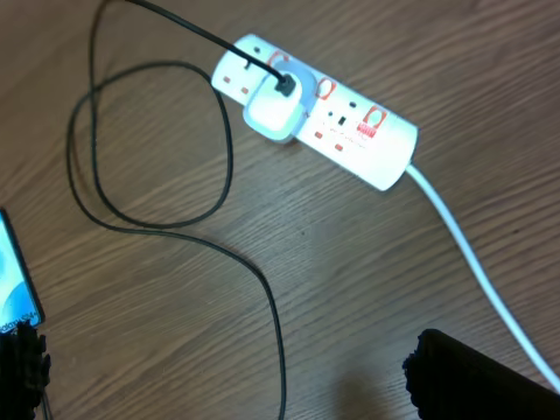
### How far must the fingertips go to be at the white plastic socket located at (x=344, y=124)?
29.6 cm

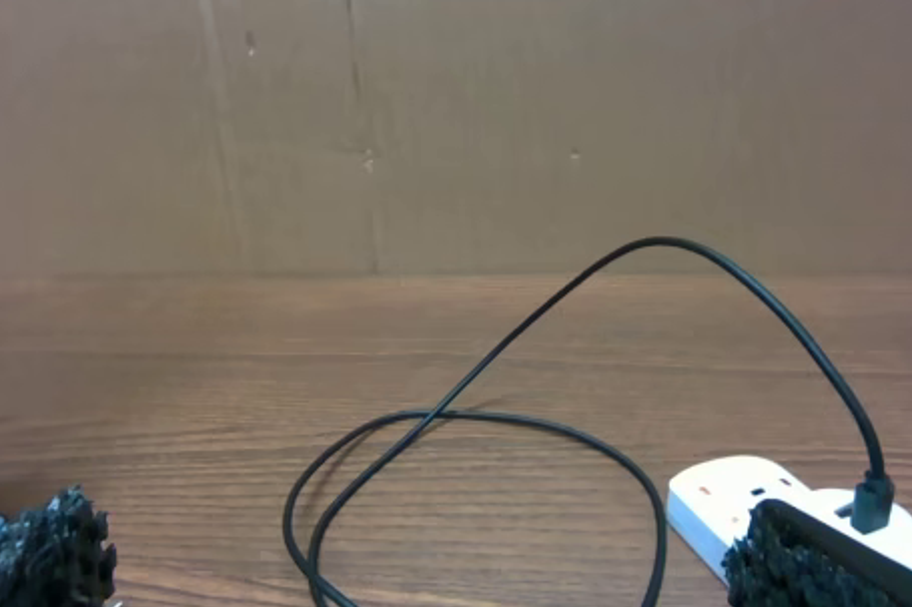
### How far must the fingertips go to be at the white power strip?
26.6 cm

